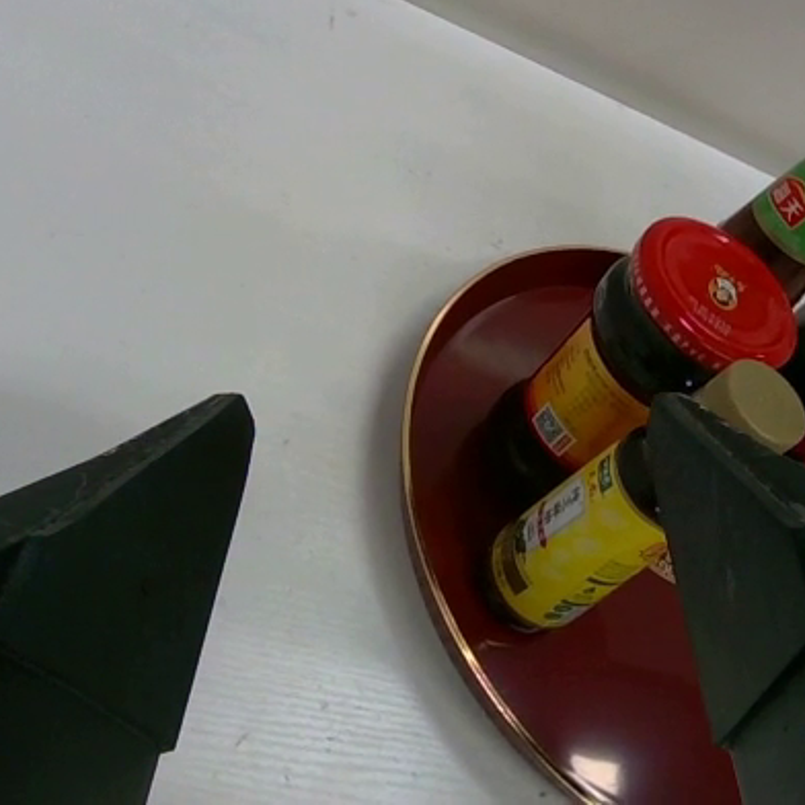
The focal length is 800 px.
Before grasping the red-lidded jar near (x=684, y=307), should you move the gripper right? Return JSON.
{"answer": true}

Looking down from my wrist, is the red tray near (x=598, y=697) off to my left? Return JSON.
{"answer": false}

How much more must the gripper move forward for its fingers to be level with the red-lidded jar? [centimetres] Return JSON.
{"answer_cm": 9}

